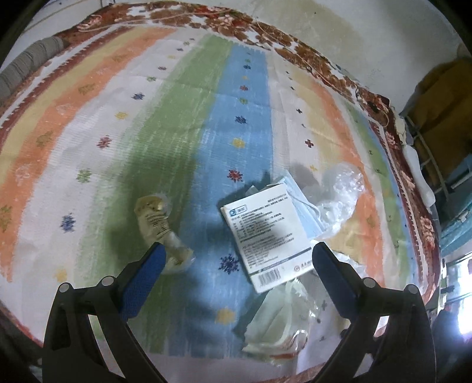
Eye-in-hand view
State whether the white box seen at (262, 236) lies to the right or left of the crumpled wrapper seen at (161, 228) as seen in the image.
right
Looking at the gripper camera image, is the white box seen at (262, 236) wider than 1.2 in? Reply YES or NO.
YES.
